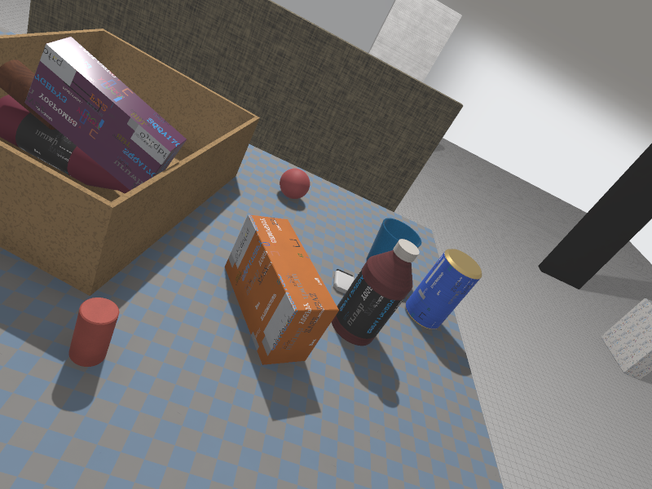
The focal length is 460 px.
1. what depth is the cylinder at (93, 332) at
40.0 cm
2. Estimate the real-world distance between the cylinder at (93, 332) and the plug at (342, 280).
38.7 cm
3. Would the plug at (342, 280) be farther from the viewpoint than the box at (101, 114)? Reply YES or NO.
YES
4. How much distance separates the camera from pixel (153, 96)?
79.4 cm
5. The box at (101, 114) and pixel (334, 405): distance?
42.1 cm
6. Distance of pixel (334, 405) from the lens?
52.5 cm
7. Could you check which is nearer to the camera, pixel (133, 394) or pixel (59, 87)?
Pixel (133, 394)
